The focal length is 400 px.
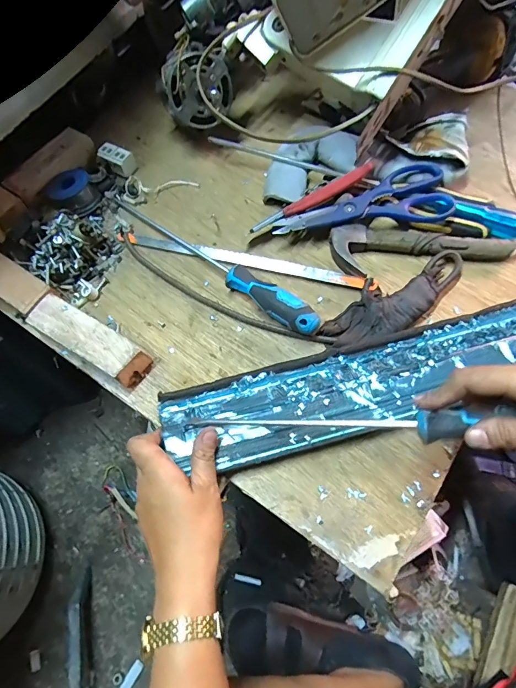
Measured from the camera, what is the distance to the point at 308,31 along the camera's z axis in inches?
15.66

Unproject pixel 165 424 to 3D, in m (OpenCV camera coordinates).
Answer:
(-0.085, 0.074, 0.366)

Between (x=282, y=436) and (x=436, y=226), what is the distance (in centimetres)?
30.2

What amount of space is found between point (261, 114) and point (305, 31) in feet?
0.56

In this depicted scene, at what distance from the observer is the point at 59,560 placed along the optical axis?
25.76 inches

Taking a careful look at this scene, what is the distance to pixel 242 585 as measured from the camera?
59.9cm

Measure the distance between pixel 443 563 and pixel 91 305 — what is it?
2.051ft

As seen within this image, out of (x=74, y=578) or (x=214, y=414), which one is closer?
(x=214, y=414)

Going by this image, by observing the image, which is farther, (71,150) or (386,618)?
(386,618)

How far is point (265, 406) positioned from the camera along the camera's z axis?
371mm

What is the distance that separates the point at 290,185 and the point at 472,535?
1.936 ft

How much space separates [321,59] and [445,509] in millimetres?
643

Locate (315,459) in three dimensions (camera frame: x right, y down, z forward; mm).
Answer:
(54, 109, 375)

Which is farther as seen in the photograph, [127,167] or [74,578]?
[74,578]

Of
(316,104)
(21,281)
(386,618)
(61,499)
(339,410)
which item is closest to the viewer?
(339,410)

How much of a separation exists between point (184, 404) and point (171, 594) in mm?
152

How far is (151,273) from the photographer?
1.517 ft

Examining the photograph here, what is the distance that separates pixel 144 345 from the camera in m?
0.43

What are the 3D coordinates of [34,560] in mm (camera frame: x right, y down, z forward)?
(-328, 318, 586)

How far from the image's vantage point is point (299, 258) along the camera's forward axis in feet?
1.52

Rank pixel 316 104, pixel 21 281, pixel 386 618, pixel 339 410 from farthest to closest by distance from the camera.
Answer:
pixel 386 618
pixel 316 104
pixel 21 281
pixel 339 410

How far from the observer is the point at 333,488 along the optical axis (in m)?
0.37

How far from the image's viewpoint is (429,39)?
42.2 centimetres
